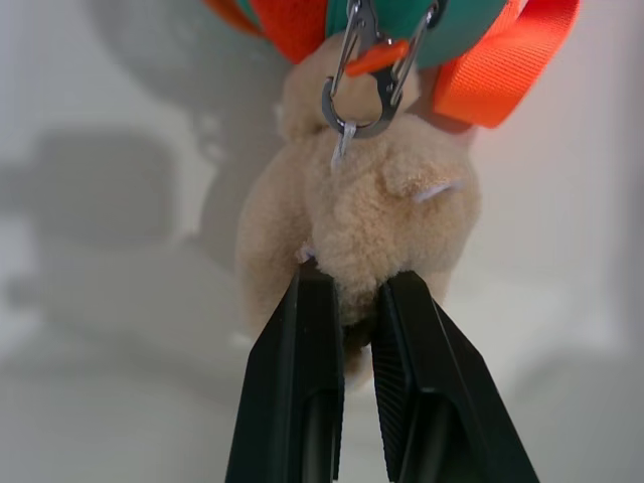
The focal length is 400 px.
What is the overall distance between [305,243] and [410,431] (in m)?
0.046

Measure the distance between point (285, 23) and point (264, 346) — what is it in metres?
0.087

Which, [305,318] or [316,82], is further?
[316,82]

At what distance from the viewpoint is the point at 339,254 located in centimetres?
7.8

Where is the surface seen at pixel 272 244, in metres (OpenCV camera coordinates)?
(-0.012, 0.000, 0.098)

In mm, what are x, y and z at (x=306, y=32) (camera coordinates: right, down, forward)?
(-4, -58, 108)

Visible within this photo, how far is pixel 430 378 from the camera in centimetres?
6.2

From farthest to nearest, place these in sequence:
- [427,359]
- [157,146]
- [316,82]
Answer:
[157,146] → [316,82] → [427,359]

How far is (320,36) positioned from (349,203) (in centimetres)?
5.6

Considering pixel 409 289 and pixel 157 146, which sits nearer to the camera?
pixel 409 289

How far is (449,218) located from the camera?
84mm

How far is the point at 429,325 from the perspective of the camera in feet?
0.229

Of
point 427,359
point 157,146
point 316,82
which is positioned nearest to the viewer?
point 427,359

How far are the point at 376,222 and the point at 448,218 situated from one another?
0.66 inches

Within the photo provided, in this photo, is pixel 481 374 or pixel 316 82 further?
pixel 316 82

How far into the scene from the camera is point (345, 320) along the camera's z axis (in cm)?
7.9

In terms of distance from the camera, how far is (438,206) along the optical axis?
8.3cm

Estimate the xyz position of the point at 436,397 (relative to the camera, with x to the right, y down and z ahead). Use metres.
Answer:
(0.018, 0.024, 0.061)

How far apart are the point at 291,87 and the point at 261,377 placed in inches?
3.03

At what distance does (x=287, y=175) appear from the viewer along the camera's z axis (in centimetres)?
9.8

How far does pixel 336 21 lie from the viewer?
98 millimetres

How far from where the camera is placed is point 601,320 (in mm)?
179

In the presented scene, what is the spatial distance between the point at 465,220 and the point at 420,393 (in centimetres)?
4.2
